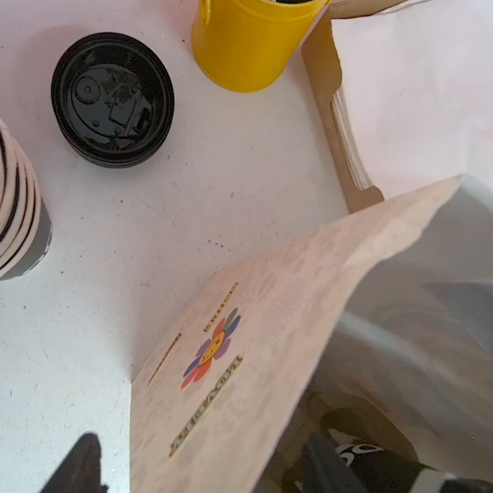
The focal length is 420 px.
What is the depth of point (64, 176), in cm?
34.0
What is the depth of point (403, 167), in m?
0.352
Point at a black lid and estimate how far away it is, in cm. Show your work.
Location: (113, 88)
Edges: (51, 100), (173, 100)
Apparent size = 173 - 51 = 122 px
True size ~ 9.1 cm
Distance from the camera = focal length * true size / apparent size = 420 * 9.1 / 122 = 31.3 cm
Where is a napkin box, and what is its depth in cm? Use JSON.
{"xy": [319, 54], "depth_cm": 36.7}
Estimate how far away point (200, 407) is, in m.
0.147
